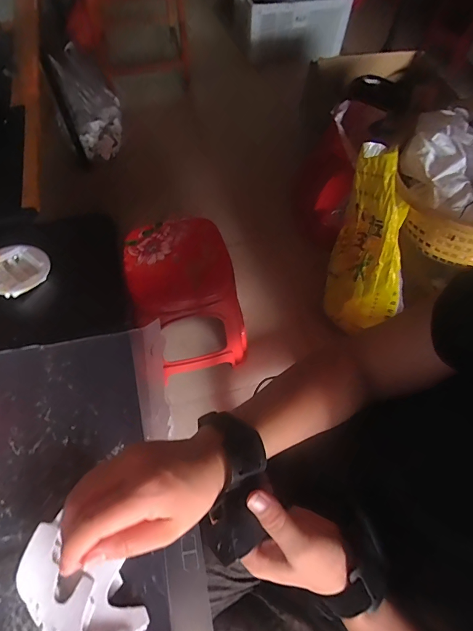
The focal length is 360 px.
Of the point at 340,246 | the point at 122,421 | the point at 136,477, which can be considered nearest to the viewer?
the point at 136,477

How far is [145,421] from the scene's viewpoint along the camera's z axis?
16.61 inches

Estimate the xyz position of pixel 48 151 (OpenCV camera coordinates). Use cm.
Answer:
(-86.1, -74.8, 163.5)

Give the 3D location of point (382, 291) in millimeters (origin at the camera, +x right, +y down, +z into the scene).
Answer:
(446, -73, 1093)

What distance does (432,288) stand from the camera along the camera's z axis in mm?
1136

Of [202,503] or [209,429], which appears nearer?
[202,503]

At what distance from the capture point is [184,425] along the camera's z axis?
113.5 centimetres

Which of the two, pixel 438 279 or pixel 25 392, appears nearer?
pixel 25 392

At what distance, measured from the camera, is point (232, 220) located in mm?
2377

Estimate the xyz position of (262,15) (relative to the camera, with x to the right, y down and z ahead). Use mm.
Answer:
(149, -1709, 2038)

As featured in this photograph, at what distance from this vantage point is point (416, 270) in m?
1.150

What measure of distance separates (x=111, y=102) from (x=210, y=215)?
0.862 m

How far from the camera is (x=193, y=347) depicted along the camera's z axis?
119.8cm

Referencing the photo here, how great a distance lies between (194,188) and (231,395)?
5.178 ft

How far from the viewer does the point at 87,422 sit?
419 millimetres

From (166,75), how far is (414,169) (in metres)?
1.440

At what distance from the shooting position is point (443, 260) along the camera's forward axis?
104.1cm

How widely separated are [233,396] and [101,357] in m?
0.829

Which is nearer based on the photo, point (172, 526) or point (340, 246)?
point (172, 526)

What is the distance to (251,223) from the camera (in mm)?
2361

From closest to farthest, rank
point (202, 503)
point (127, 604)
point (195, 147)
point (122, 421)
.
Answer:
point (202, 503) → point (127, 604) → point (122, 421) → point (195, 147)

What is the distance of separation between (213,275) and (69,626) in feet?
2.501

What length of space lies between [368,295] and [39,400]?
958mm
